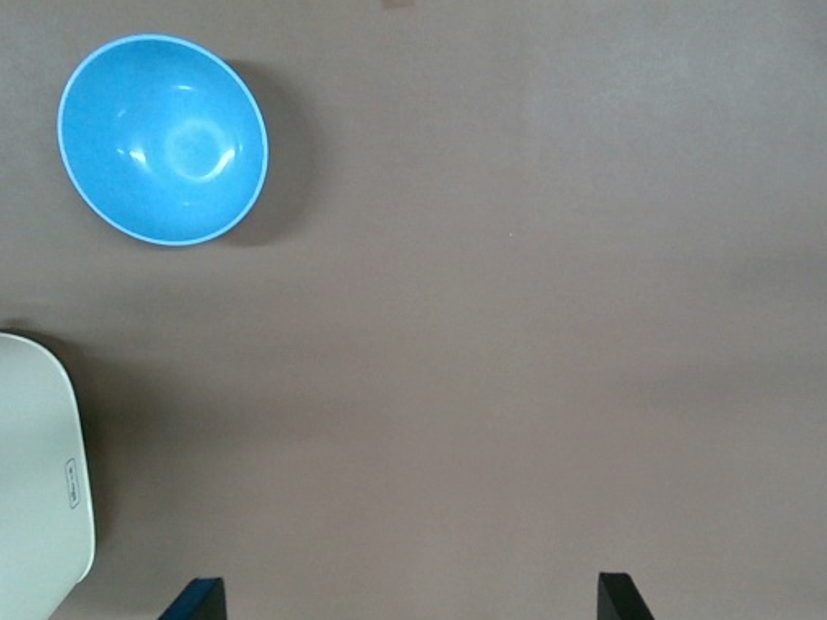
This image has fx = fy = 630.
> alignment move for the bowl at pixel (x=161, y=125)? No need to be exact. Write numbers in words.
Left: twenty centimetres, then up: twenty centimetres
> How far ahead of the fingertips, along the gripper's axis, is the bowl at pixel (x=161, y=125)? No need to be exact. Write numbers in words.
Thirty-one centimetres
